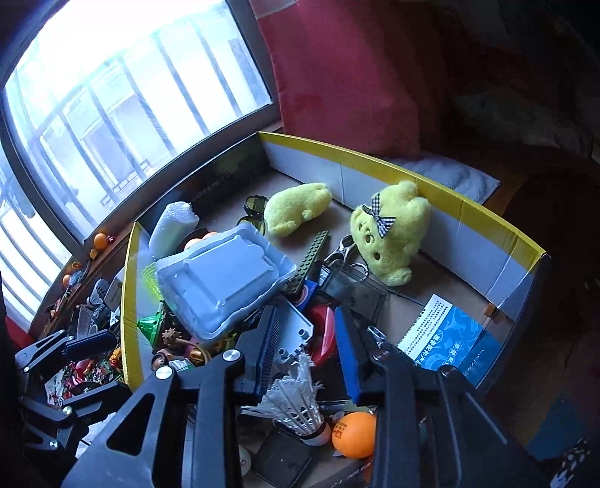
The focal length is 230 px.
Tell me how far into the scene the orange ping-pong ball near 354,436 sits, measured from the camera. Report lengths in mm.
117 mm

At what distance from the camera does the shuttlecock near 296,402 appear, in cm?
12.6 cm

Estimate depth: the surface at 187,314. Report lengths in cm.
15.0 cm

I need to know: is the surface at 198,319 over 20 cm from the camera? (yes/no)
no

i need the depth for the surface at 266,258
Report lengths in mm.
215 mm

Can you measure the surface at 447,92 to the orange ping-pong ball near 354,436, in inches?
23.5 in

